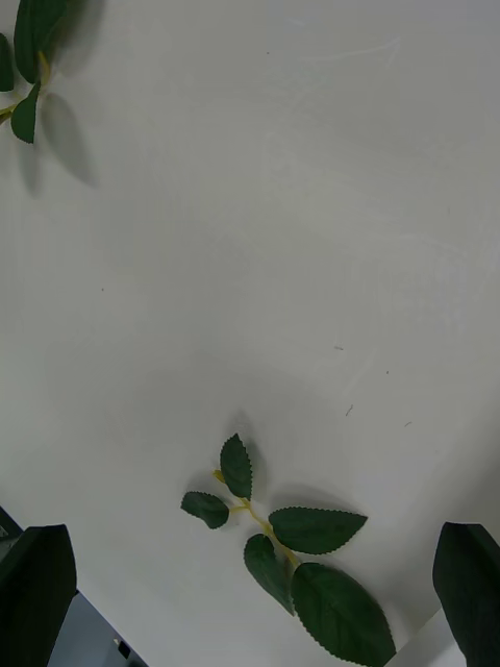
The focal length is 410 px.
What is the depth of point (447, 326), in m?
0.179
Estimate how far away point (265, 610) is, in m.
0.273
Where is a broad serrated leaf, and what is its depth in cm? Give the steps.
Pixel: (338, 612)
Opposite edges: (317, 640), (366, 591)
Apparent size = √((366 − 317)² + (640 − 591)²) = 69 px
Physical size ≈ 4.0 cm
Distance from the camera = focal length × physical size ÷ apparent size = 410 × 4.0 ÷ 69 = 23.8 cm
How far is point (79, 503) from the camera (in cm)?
36.4
